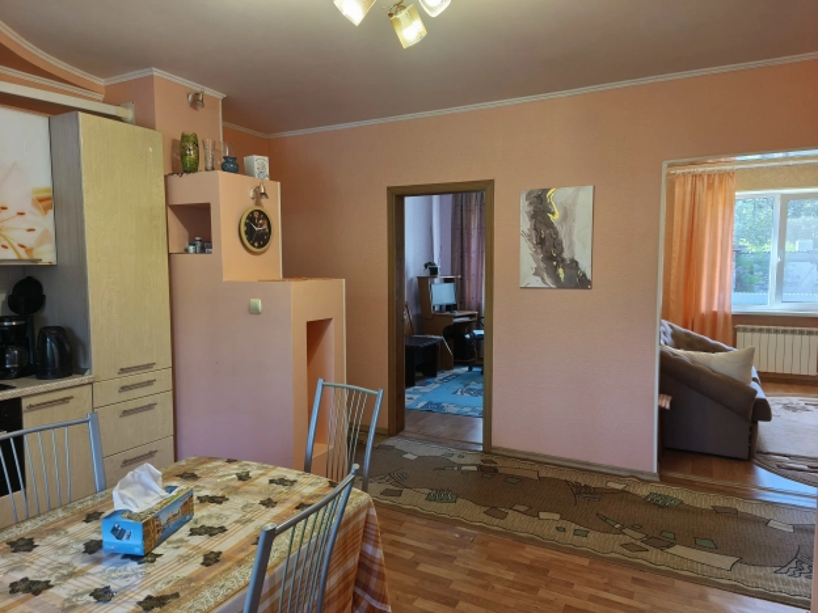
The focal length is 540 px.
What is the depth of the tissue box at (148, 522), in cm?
144.4
